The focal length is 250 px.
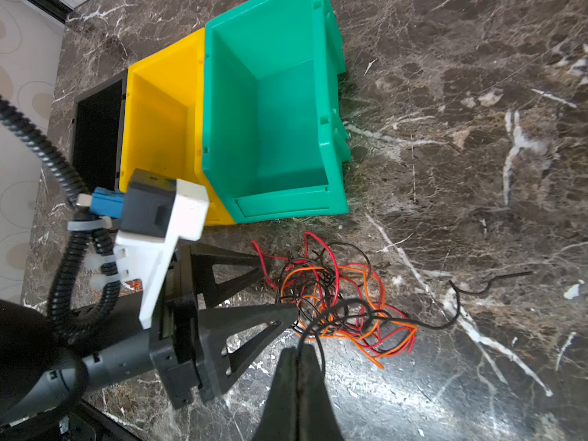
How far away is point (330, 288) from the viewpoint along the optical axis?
241 millimetres

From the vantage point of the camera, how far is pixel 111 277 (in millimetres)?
154

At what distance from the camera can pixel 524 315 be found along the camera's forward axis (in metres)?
0.177

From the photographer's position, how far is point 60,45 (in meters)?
0.622

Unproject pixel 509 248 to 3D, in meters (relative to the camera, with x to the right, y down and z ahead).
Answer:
(0.164, 0.020, 0.184)

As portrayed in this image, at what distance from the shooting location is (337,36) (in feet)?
0.718

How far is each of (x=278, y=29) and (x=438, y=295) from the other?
0.875 ft

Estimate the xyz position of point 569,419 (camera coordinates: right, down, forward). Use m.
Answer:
(0.185, 0.125, 0.162)

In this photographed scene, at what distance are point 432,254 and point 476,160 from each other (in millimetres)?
81

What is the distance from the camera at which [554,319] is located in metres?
0.170

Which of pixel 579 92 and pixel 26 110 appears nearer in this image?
pixel 579 92

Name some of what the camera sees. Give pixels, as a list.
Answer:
- black cable (343,305)

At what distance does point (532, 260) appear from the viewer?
17.8 centimetres

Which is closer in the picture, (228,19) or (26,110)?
(228,19)

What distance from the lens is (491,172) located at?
194 mm

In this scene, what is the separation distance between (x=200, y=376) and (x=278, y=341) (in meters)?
0.107

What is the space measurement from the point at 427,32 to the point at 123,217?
0.940 ft

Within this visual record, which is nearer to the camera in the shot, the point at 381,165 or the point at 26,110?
the point at 381,165
